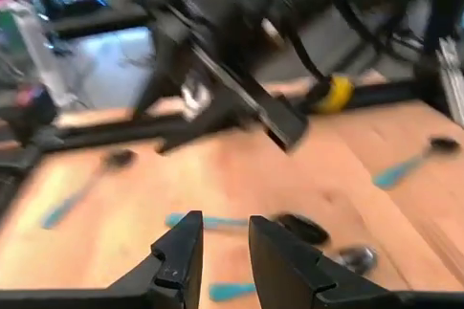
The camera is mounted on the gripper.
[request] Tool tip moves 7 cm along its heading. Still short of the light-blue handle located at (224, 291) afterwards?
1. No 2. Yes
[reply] 2
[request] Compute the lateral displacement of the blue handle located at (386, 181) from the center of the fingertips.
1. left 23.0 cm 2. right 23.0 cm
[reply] 2
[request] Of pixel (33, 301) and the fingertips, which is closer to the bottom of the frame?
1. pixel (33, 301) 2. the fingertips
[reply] 1
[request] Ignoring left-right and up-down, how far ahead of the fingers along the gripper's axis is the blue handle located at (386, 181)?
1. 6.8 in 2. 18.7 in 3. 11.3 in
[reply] 3
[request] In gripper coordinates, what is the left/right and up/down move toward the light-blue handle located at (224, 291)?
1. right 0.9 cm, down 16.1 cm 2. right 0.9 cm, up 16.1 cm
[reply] 1
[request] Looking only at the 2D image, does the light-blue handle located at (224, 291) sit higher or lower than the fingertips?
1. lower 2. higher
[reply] 1
